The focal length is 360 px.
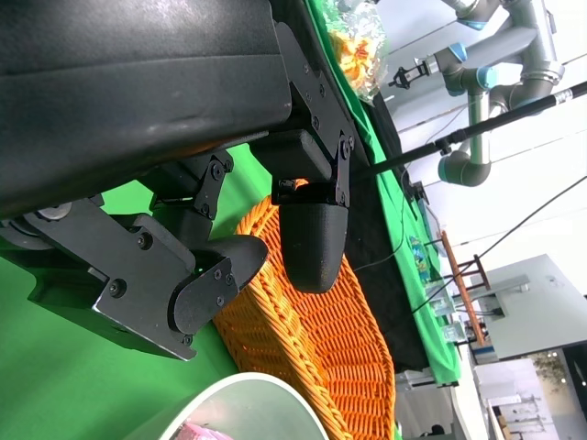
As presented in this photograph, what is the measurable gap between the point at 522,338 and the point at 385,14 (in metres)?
1.45

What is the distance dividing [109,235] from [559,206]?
2245 mm

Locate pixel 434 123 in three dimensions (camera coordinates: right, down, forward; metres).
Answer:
(0.661, -0.481, 1.764)

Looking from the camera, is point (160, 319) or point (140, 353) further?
point (140, 353)

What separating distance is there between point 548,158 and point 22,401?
6.895ft

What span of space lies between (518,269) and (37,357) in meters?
1.73

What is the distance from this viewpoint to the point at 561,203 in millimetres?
1833

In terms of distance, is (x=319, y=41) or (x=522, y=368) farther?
(x=522, y=368)

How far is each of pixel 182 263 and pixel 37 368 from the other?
0.512 feet

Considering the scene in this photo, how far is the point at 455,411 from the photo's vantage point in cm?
115.5

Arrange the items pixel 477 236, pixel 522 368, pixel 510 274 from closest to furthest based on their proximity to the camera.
pixel 510 274, pixel 477 236, pixel 522 368

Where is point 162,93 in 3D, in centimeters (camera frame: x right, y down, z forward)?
(-2.4, -2.2, 6.2)

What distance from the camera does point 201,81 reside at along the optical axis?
0.227 feet

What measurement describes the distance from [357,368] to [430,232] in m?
1.26

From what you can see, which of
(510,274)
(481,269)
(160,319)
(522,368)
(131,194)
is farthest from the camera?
(522,368)

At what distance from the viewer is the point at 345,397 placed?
42.3 cm

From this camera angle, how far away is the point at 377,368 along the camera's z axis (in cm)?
44.3

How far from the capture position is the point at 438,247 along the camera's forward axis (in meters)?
1.66

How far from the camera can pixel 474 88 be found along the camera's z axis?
4.114 feet

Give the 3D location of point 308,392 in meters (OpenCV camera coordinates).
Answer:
(0.006, 0.131, 0.272)

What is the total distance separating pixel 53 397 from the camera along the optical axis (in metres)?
0.19

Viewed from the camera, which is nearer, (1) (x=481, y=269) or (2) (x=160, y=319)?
(2) (x=160, y=319)

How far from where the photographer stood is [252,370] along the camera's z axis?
1.044 ft
